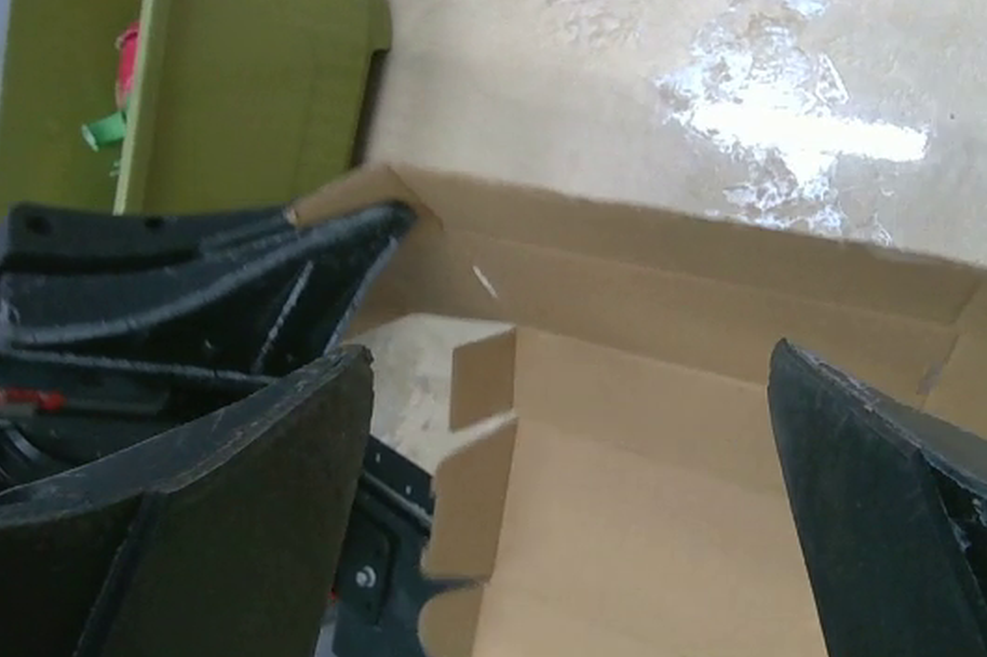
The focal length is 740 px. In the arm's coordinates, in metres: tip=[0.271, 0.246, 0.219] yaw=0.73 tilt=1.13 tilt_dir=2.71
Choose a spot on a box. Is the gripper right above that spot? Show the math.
Box: at (615, 540)
Spot straight below the gripper: (886, 351)
Error right in the picture ≈ -0.122 m
Error up in the picture ≈ -0.092 m
Picture right, in the arm's axes = (cos(yaw), sin(yaw)) = (cos(0.73), sin(0.73)) = (0.745, 0.667)
Picture up, in the arm's axes = (-sin(yaw), cos(yaw)) = (-0.667, 0.745)
Move = error right × picture right + error up × picture up = -0.122 × (0.745, 0.667) + (-0.092) × (-0.667, 0.745) = (-0.030, -0.150) m
Goal = tip + move = (0.271, 0.246) + (-0.030, -0.150) = (0.241, 0.096) m
Length of the move = √((-0.030)² + (-0.150)²) = 0.153 m
Lined up (within 0.02 m)? 0.153 ≥ 0.02, so no
